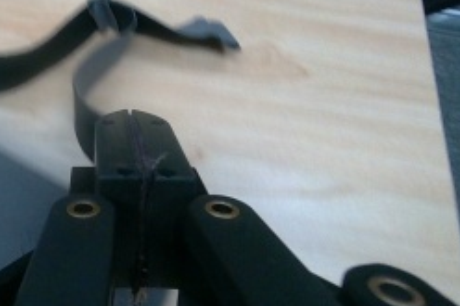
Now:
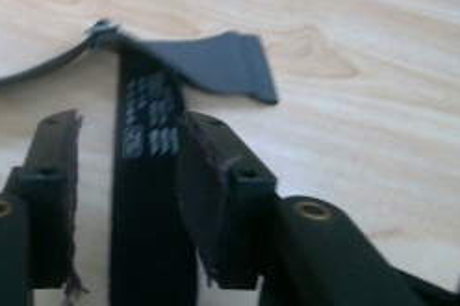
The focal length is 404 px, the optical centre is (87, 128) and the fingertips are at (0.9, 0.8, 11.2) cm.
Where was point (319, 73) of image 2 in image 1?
[278, 75]
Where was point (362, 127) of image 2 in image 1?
[315, 113]
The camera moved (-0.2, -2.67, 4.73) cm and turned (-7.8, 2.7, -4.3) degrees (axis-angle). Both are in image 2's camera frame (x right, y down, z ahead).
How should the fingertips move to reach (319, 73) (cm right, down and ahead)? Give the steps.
Match in image 1: (278, 75)
Lens distortion: small
Corrected for the turn = (278, 75) rotated by (7.8, -2.7, 4.3) degrees = (265, 34)
Parallax in x = 265 - 319 = -54 px
Pixels from centre = 265 - 87 = 178 px
Depth = (focal length * move right - pixels from centre * move ahead) / parallax = (404 * (-0.2) - 178 * 4.73) / (-54) = (-80.8 - 841.94) / (-54) = -922.74 / (-54) = 17.1 cm
Right of the camera = (x - centre x) * depth / focal length = (319 - 87) * 17.1 / 404 = 9.8 cm
Down from the camera = (y - centre y) * depth / focal length = (73 - 128) * 17.1 / 404 = -2.3 cm
From the fingertips = (right, down, depth) - fingertips = (9.8, -2.3, 17.1) - (0.9, 0.8, 11.2) = (8.9, -3.1, 5.9) cm
Between the fingers? no
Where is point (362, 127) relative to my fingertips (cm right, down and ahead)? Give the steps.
Match in image 1: (315, 113)
Lens distortion: small
Corrected for the turn = (315, 113) rotated by (7.8, -2.7, 4.3) degrees = (295, 75)
Parallax in x = 295 - 362 = -67 px
Pixels from centre = 295 - 87 = 208 px
Depth = (focal length * move right - pixels from centre * move ahead) / parallax = (404 * (-0.2) - 208 * 4.73) / (-67) = (-80.8 - 983.84) / (-67) = -1064.64 / (-67) = 15.9 cm
Right of the camera ~ 11.0 cm
Down from the camera ~ -0.1 cm
From the fingertips = (right, down, depth) - fingertips = (11.0, -0.1, 15.9) - (0.9, 0.8, 11.2) = (10.1, -0.9, 4.7) cm
Between the fingers? no
